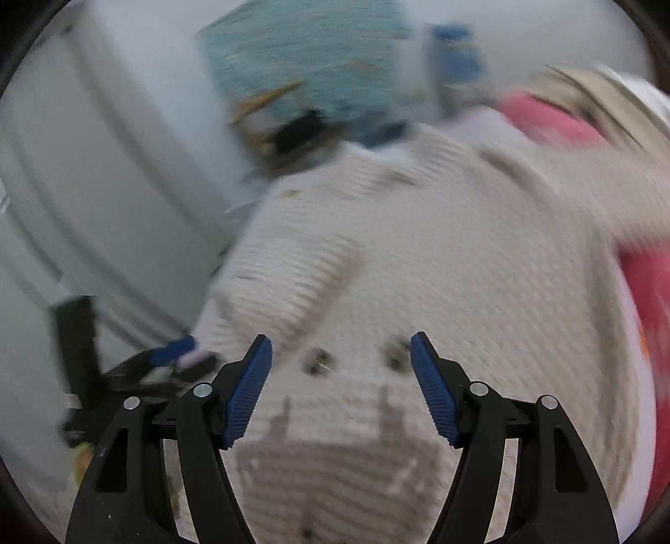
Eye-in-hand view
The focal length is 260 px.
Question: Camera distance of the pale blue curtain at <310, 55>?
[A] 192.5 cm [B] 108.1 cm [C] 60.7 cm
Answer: [B] 108.1 cm

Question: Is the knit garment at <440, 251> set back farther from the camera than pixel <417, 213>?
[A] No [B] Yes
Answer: [A] No

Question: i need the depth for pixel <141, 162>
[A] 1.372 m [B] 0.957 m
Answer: [B] 0.957 m

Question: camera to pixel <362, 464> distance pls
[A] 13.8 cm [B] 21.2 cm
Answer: [A] 13.8 cm

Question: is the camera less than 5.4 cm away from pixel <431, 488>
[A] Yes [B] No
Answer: [B] No

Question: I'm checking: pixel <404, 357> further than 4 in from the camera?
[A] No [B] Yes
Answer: [B] Yes

